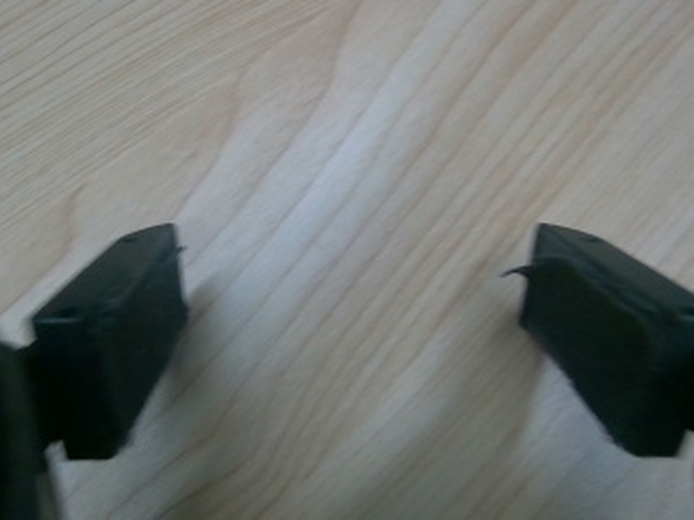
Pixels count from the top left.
**Question:** Estimate the true distance between the spot at pixel [57, 421] and the spot at pixel [506, 449]. (Unit: centimeters)
**Answer:** about 9cm

**Question:** Work out whether the spot at pixel [502, 63] or the spot at pixel [506, 449] is the more distant one.
**Answer:** the spot at pixel [502, 63]

**Question:** Identify the one closer to the camera: the spot at pixel [460, 191] or the spot at pixel [601, 373].
**Answer:** the spot at pixel [601, 373]

**Question:** I want to know how far the spot at pixel [595, 323] is from the camera. (Unit: centimeters)
**Answer:** about 8cm

**Question:** Straight-line distance, the spot at pixel [601, 373] to the spot at pixel [502, 63] in centimeters?
**Answer:** about 11cm

**Question:** Where along the depth axis is the spot at pixel [57, 421], counting from the camera in centimeters?
**Answer:** about 6cm

